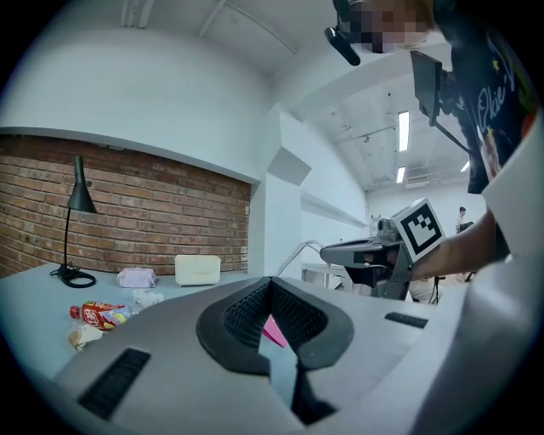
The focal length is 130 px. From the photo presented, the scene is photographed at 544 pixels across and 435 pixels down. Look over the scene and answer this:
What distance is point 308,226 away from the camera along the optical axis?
1535mm

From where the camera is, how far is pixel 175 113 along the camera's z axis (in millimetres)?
527

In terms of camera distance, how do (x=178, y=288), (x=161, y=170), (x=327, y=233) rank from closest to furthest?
(x=178, y=288)
(x=161, y=170)
(x=327, y=233)

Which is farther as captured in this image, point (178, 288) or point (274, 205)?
point (274, 205)

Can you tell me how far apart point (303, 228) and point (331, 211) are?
942mm

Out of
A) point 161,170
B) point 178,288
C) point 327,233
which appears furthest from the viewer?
point 327,233

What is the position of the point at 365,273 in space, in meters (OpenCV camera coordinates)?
(0.166, 0.103, 0.181)

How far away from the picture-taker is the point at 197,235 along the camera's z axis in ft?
2.313

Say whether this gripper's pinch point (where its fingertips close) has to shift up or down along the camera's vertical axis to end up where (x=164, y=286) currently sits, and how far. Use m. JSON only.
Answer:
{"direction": "down", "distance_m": 0.260}

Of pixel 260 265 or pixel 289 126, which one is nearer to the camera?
pixel 260 265

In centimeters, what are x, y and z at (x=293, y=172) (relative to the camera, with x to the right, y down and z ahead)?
(19.0, -34.3, 100.1)

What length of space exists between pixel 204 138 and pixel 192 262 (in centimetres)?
69.0

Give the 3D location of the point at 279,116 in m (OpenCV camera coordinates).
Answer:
(0.072, -0.768, 0.866)

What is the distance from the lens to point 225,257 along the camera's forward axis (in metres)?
0.806

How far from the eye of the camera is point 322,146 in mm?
1965

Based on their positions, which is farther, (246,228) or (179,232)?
(246,228)

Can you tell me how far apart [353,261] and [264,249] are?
662mm

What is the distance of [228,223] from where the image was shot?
33.49 inches

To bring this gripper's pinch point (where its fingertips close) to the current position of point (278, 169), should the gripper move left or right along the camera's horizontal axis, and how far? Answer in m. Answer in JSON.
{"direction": "right", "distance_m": 0.054}

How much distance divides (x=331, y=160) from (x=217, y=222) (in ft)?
7.322

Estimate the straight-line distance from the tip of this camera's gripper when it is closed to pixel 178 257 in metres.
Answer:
0.569

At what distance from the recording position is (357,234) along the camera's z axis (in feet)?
10.819

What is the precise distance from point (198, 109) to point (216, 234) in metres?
0.838

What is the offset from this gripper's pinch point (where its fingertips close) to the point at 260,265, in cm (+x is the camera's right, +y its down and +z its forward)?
(-7.1, 28.2, 69.2)

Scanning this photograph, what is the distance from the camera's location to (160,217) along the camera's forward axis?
572mm

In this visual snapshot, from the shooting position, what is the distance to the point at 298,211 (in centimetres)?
107.7

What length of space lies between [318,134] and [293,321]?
2.529m
